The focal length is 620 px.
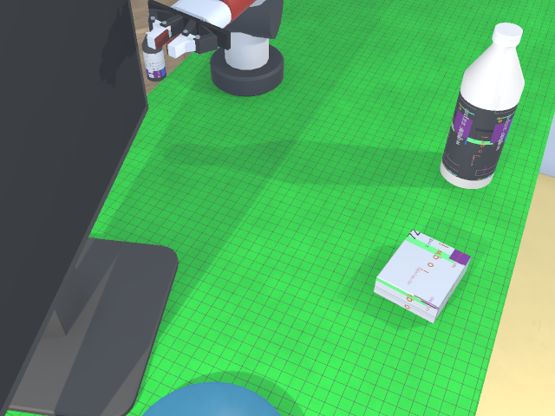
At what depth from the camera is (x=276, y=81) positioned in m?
0.962

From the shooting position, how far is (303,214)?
0.782m

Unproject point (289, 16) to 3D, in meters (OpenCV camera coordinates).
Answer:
(0.021, -0.351, 1.136)

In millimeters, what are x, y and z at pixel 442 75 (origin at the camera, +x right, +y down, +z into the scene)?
(267, -214, 1003)

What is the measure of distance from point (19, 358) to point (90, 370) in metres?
0.101

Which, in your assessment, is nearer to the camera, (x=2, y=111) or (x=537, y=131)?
(x=2, y=111)

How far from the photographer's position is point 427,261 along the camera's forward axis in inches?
27.25

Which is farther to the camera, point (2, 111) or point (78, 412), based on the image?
point (78, 412)

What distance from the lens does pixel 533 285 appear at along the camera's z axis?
1526 mm

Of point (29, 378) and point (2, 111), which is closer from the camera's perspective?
point (2, 111)

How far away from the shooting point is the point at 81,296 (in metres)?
0.673

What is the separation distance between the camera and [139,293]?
0.681m

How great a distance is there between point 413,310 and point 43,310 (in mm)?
378

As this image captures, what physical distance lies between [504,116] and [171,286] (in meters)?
0.436

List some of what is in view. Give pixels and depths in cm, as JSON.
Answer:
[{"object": "box", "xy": [421, 275], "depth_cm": 67.8}, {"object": "bottle", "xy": [484, 111], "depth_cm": 73.1}, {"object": "monitor", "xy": [22, 210], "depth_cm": 50.4}]

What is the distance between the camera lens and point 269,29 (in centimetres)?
88.2

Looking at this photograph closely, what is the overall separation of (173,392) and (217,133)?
418mm

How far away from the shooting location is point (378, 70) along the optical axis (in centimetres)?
101.3
